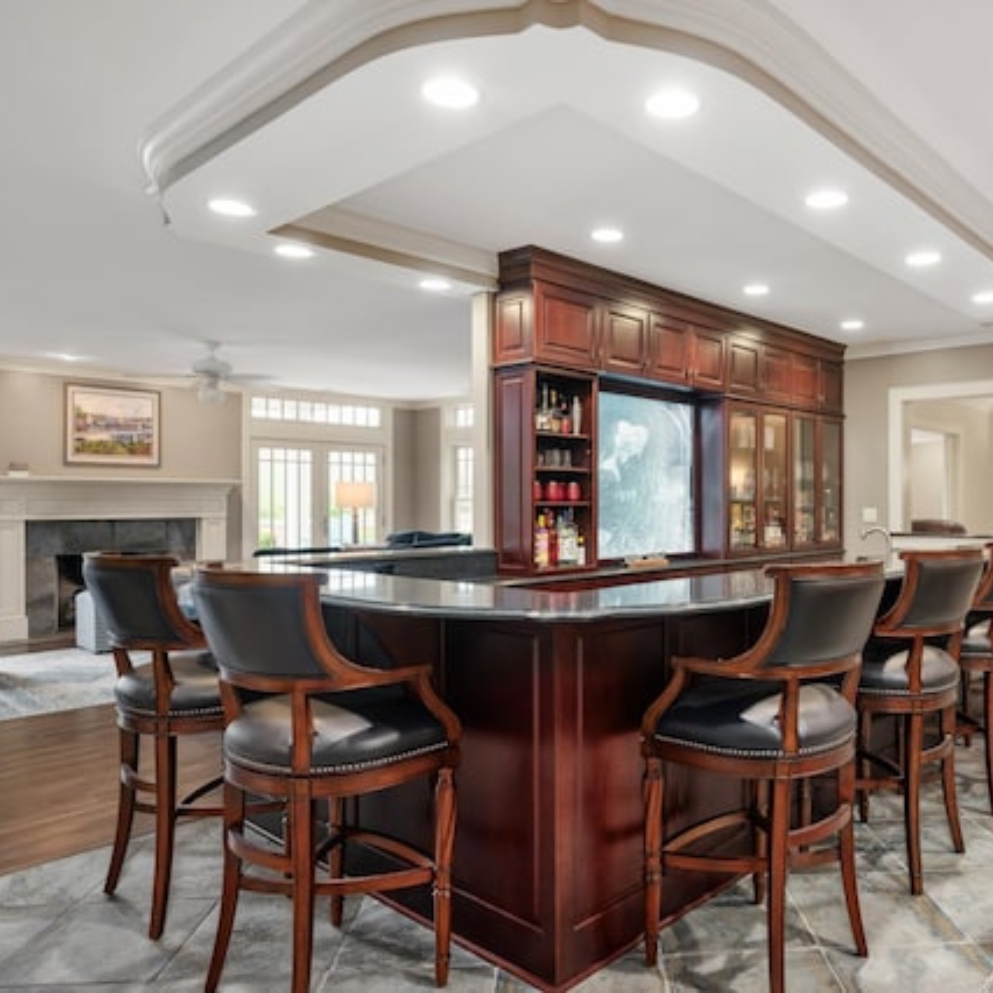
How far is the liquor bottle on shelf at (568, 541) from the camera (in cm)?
456.6
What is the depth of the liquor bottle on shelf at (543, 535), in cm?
437.9
